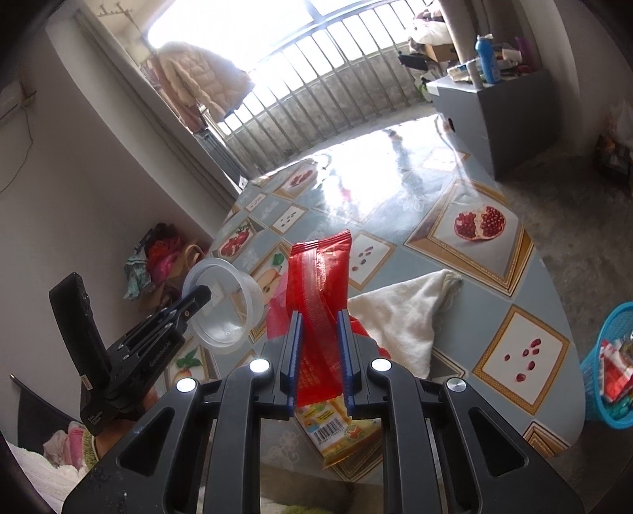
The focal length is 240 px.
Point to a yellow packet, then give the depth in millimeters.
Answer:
(340, 430), 169 millimeters

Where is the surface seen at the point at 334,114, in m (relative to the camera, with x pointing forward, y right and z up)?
(1.961, 0.104, 1.357)

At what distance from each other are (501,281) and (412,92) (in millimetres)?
2241

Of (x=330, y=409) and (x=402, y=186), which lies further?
(x=402, y=186)

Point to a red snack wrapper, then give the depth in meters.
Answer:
(318, 276), 0.141 meters

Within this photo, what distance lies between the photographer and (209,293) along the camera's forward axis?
0.719 ft

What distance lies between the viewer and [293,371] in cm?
7.9

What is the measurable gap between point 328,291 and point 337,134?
7.589 feet

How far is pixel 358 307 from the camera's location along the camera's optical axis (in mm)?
226

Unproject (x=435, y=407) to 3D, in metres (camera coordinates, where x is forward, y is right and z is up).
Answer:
(0.061, 0.036, -0.047)

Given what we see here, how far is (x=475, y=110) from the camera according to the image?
63.0cm

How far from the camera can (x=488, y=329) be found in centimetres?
15.8

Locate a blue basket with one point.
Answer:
[609, 364]

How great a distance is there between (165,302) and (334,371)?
1.340 meters

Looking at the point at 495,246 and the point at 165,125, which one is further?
the point at 165,125

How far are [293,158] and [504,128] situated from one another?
1.991m

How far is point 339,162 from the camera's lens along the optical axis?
483mm

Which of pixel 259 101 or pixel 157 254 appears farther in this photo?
pixel 259 101

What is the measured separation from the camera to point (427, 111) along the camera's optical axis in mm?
1512

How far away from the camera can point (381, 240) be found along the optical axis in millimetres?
285

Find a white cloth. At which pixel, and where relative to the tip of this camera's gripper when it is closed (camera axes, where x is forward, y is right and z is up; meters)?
[407,312], offset (0.065, 0.070, -0.008)
